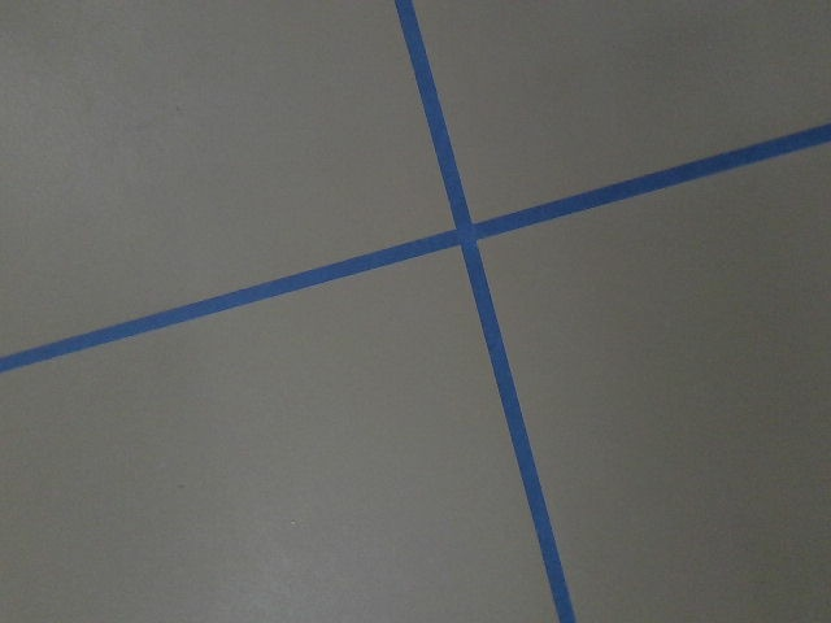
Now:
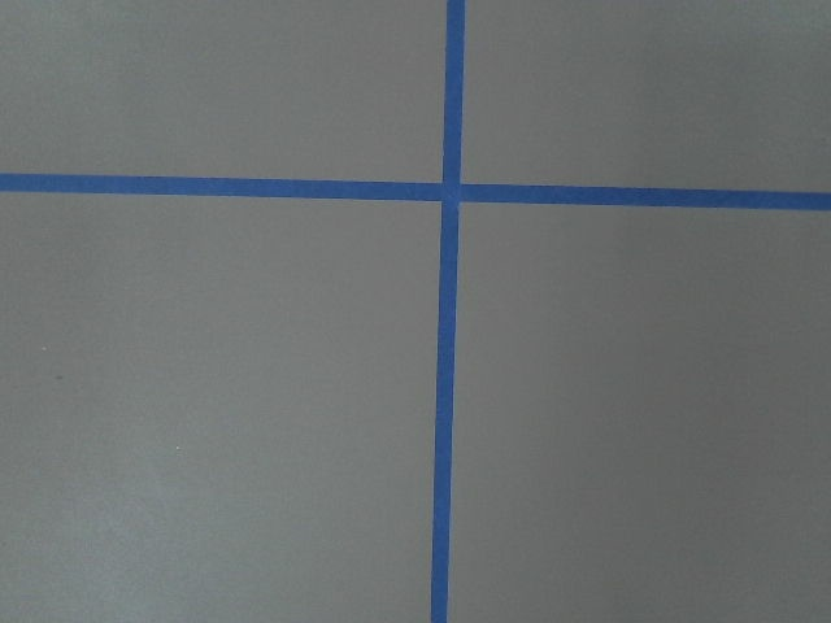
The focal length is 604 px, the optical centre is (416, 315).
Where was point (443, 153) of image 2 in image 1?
[449, 203]
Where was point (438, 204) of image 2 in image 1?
[457, 248]
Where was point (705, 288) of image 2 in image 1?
[732, 252]
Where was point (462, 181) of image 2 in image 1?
[473, 221]
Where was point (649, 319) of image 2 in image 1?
[686, 296]
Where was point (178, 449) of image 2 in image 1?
[294, 523]
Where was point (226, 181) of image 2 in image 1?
[272, 282]
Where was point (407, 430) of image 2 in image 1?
[488, 457]
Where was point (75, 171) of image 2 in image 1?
[150, 310]
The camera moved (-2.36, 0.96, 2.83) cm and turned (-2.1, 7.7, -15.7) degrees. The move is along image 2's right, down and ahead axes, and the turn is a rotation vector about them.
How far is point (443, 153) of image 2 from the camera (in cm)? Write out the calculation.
Match in image 1: (449, 203)
Lens distortion: small
Corrected for the turn = (449, 203) rotated by (2.1, -7.7, 15.7) degrees = (401, 183)
Parallax in x = 401 − 443 = -42 px
Pixels from centre = 401 − 416 = -15 px
Depth = (focal length × move right − pixels from centre × move ahead) ÷ parallax = (604 × (-2.36) − (-15) × 2.83) ÷ (-42) = (-1425.44 − (-42.45)) ÷ (-42) = -1382.99 ÷ (-42) = 32.9 cm
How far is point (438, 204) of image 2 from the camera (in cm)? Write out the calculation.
Match in image 1: (457, 248)
Lens distortion: small
Corrected for the turn = (457, 248) rotated by (2.1, -7.7, 15.7) degrees = (396, 228)
Parallax in x = 396 − 438 = -42 px
Pixels from centre = 396 − 416 = -20 px
Depth = (focal length × move right − pixels from centre × move ahead) ÷ parallax = (604 × (-2.36) − (-20) × 2.83) ÷ (-42) = (-1425.44 − (-56.6)) ÷ (-42) = -1368.84 ÷ (-42) = 32.6 cm
